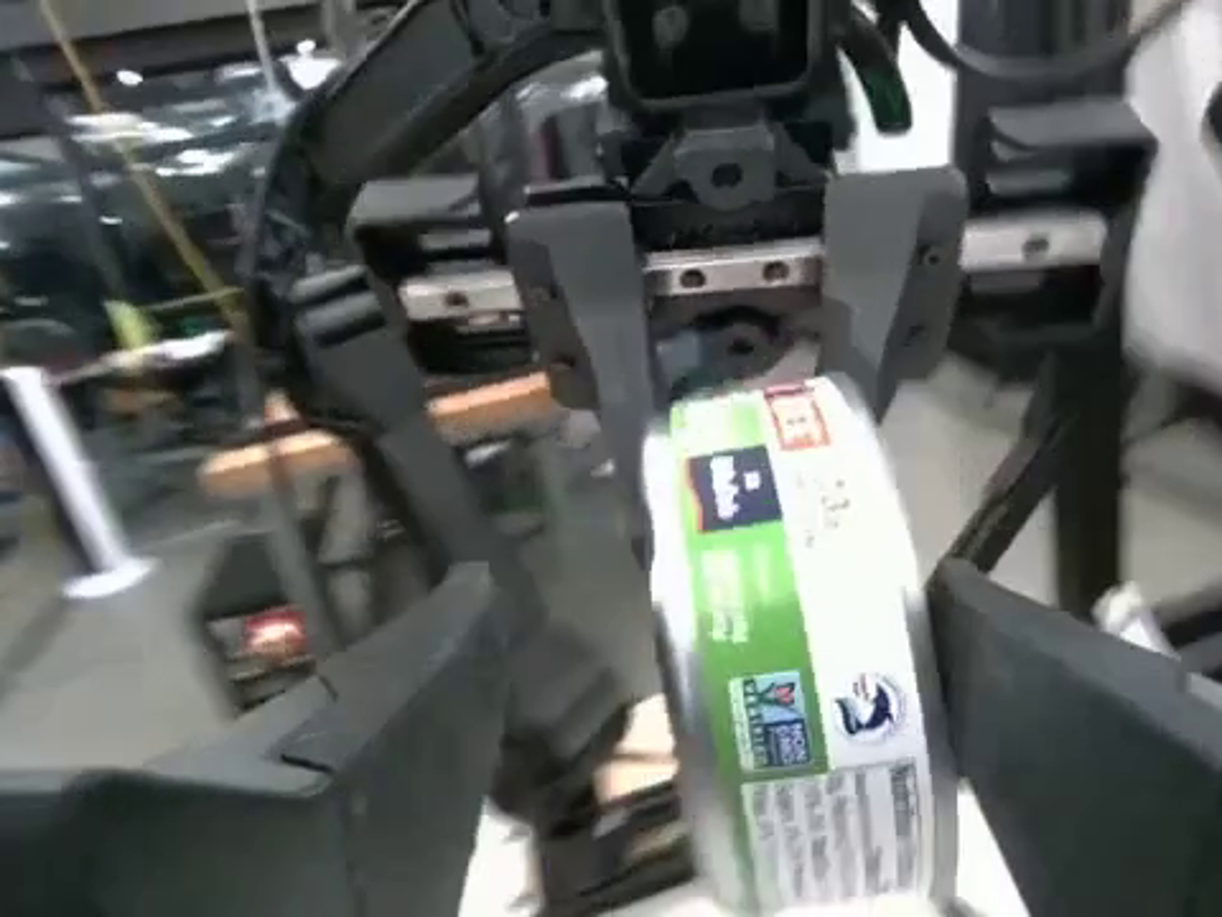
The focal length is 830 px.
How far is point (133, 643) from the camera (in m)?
2.564
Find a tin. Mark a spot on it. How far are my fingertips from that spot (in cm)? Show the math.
Where the fingertips would meet: at (715, 610), depth ≈ 11.0 cm
Tin: at (815, 778), depth ≈ 9.9 cm
Forward = object depth - fingertip depth = 9.9 - 11.0 = -1.1 cm
Right of the fingertips ≈ 1.1 cm
Down from the fingertips ≈ 1.8 cm
Total distance = √(forward² + right² + down²) = √((-1.1)² + 1.1² + 1.8²) = 2.4 cm
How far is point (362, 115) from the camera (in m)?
0.347
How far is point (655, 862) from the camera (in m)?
0.511
